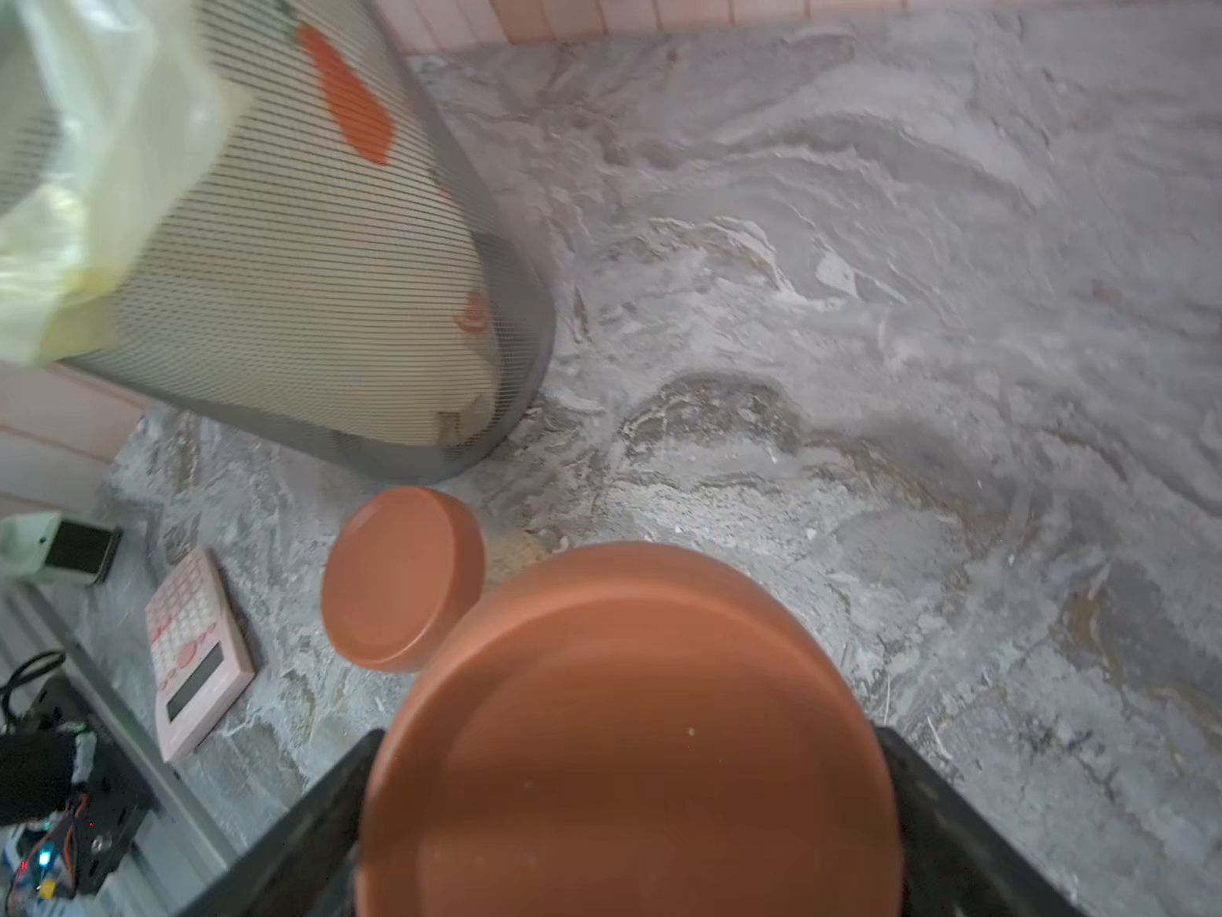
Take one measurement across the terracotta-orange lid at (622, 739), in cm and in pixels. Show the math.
True size ≈ 7.3 cm
Edges: (385, 739), (876, 739)
Apparent size = 876 - 385 = 491 px
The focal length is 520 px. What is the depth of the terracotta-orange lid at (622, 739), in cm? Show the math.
Depth = focal length × true size / apparent size = 520 × 7.3 / 491 = 7.7 cm
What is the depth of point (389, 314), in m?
0.294
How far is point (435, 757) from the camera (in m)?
0.077
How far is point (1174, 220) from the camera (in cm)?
28.1
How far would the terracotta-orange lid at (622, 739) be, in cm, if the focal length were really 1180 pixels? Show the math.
Depth = focal length × true size / apparent size = 1180 × 7.3 / 491 = 17.5 cm
